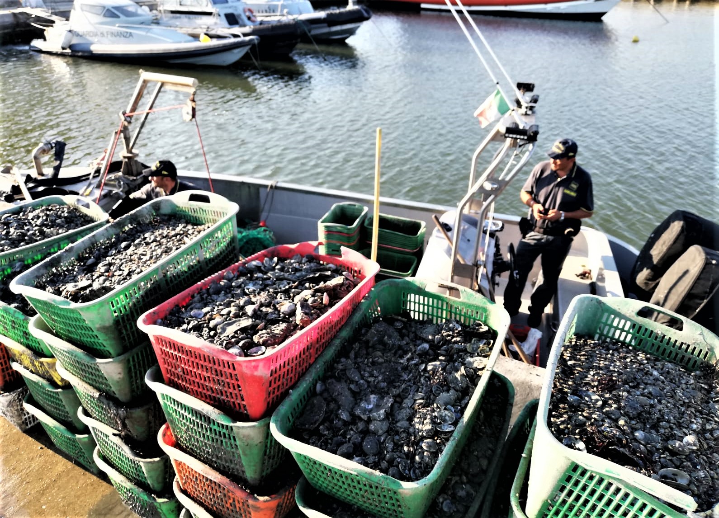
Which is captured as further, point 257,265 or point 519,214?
point 519,214

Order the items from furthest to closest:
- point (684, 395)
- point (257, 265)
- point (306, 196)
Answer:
point (306, 196) > point (257, 265) > point (684, 395)

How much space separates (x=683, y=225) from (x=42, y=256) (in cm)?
462

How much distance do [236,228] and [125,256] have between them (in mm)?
688

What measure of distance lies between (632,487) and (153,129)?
1284 cm

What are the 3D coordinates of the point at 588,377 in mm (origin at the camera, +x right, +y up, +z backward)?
(995, -513, -2027)

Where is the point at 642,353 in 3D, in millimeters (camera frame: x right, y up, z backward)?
(1328, -445, -2195)

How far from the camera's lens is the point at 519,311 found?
13.8 ft

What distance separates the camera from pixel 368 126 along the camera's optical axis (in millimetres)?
12062

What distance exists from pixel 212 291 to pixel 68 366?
0.97 meters

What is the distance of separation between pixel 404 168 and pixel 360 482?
28.4 feet

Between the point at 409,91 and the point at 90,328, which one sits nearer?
the point at 90,328

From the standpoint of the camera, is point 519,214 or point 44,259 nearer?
point 44,259

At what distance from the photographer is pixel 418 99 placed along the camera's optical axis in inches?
539

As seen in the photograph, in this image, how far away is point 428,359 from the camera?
2.26 m

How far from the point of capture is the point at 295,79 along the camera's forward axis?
16.6 metres

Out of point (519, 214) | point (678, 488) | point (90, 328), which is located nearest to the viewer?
point (678, 488)

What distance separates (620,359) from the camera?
7.02ft

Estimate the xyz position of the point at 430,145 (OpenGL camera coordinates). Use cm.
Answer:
(165, 264, -1084)

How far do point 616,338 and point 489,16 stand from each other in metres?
30.4

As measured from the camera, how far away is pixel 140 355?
97.3 inches

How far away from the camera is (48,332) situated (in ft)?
8.52

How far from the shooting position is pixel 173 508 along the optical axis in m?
2.67
